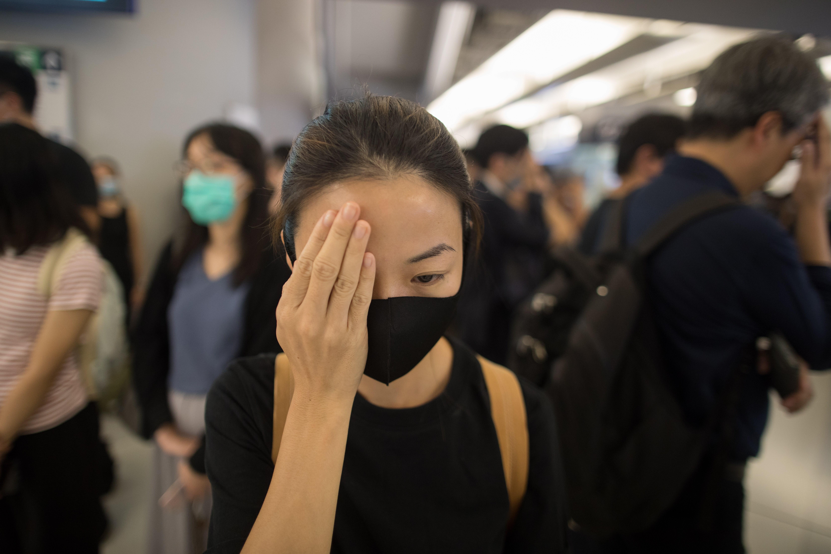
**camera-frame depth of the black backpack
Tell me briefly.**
Roughly 769mm from the viewpoint.

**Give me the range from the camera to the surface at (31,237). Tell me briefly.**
About 642mm from the camera.

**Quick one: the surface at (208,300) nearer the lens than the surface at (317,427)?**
nope

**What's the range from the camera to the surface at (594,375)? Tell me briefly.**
763mm.

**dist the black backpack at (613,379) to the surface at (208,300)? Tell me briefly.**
Estimated: 683mm.

